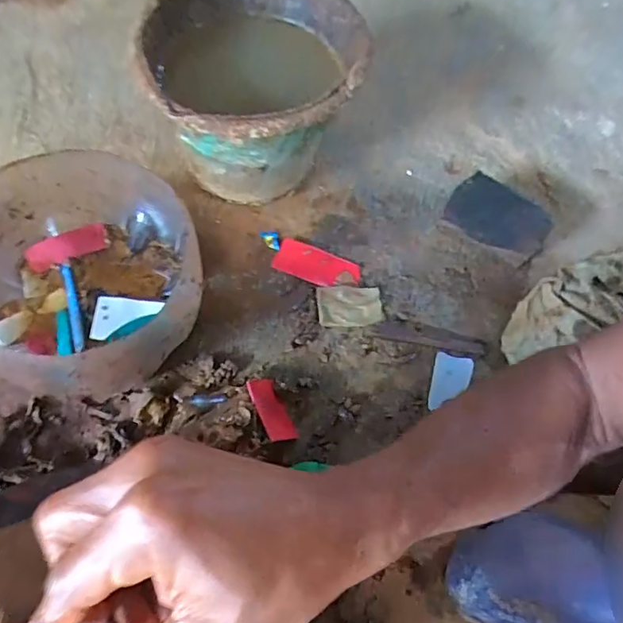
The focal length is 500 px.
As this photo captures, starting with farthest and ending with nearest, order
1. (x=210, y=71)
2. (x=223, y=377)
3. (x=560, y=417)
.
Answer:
1. (x=210, y=71)
2. (x=223, y=377)
3. (x=560, y=417)

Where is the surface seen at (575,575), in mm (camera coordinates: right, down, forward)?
(228, 230, 434)

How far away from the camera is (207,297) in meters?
0.582

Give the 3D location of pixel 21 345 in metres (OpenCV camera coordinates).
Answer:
(-0.312, 0.036, 0.504)

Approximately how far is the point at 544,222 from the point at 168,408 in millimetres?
487

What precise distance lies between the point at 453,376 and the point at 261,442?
23.1 centimetres

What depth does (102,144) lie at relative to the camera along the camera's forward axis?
0.712 metres

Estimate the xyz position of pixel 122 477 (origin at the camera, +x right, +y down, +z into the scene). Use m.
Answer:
(-0.074, 0.065, 0.181)

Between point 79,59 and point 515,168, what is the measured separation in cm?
67.6

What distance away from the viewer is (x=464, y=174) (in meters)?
0.743

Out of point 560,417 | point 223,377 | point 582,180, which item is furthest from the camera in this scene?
point 582,180

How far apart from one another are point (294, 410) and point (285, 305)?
133mm

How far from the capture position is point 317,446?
0.504 metres

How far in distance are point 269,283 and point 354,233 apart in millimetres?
131

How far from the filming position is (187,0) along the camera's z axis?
612mm

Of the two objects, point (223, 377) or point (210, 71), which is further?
point (210, 71)

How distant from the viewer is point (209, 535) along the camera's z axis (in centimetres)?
16.3

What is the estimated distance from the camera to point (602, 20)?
89.5cm

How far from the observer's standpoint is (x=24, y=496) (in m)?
0.361

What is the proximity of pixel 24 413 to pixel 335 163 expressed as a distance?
1.686 feet

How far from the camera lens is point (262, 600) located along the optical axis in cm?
16.4

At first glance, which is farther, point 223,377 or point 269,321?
point 269,321

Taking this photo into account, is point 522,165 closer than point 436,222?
No
